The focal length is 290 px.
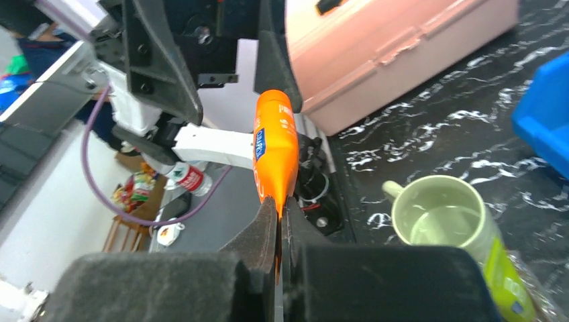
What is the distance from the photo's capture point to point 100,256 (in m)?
0.034

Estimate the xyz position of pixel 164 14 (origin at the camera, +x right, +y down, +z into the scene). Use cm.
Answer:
(-8.6, -10.7, 20.7)

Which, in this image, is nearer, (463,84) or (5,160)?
(463,84)

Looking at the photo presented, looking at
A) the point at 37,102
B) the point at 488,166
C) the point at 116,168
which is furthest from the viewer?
the point at 116,168

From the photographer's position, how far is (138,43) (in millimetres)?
218

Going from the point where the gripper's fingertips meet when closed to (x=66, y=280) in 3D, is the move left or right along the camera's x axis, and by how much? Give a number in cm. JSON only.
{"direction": "left", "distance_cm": 1.6}

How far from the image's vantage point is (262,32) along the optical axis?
0.901 feet

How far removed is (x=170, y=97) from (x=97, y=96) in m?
0.794

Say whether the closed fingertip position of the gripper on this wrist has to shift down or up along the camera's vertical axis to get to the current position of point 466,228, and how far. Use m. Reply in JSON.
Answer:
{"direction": "down", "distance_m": 0.060}

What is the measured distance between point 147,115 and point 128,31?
1.043 ft

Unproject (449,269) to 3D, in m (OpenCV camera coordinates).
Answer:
(0.018, 0.012, 0.032)

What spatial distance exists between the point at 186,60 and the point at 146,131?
319mm

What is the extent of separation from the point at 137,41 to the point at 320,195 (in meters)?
0.397

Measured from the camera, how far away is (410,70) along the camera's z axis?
53.6 cm

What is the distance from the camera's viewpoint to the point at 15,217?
79.50 inches

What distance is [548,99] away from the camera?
0.347 meters

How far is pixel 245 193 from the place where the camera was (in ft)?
2.321

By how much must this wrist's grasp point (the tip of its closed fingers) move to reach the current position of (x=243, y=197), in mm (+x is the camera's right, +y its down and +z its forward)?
(-93, 63, 554)

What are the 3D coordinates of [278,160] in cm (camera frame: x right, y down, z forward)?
(-0.3, -0.2, 15.5)

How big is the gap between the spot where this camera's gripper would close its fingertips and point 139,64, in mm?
159

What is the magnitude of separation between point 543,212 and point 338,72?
1.180 ft

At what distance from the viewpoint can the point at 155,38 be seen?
7.88 inches

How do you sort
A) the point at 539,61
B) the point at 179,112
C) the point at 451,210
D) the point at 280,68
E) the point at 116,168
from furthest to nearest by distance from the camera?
the point at 116,168 > the point at 539,61 > the point at 451,210 > the point at 280,68 > the point at 179,112

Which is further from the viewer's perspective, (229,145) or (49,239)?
(49,239)

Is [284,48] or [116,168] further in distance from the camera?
[116,168]

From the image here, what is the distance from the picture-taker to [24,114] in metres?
0.769

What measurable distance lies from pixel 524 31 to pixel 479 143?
0.802 feet
